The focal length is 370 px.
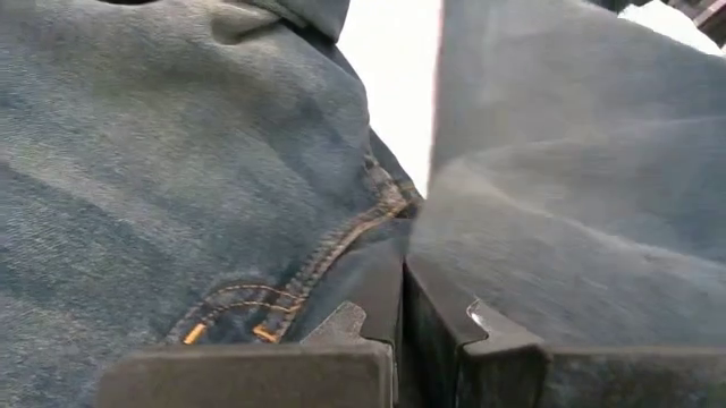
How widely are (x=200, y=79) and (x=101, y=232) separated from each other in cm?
8.3

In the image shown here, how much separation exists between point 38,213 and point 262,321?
8.7 cm

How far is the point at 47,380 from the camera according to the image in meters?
0.117

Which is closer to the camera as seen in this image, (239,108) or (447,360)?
(447,360)

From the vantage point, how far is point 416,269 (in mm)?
92

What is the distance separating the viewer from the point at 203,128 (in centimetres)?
16.7

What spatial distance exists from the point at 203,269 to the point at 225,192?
34mm

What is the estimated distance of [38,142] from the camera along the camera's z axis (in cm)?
13.8

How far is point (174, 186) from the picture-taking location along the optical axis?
0.495 ft

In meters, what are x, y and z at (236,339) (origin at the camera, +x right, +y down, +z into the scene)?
(-0.051, 0.051, 0.144)

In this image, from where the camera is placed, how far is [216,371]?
36 mm

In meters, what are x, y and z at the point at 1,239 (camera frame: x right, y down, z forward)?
(-0.120, 0.010, 0.119)

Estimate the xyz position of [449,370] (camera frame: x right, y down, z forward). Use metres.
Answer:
(0.014, 0.028, 0.063)

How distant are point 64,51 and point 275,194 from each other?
10.5cm

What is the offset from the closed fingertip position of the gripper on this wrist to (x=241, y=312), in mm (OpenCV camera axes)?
(-61, 23, 39)

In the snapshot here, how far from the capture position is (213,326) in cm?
14.3

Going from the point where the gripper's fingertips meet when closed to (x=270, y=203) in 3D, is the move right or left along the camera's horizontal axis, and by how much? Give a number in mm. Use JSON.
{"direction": "left", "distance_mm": 53}

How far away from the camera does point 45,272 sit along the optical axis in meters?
0.121

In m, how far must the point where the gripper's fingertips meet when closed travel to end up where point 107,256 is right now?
0.107

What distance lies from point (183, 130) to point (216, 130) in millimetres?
14

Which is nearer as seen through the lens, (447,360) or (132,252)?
(447,360)

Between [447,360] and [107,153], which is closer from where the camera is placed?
[447,360]

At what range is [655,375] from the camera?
0.035m

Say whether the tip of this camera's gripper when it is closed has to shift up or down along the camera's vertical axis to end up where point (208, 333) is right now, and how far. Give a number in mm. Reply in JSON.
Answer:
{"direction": "down", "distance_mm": 29}
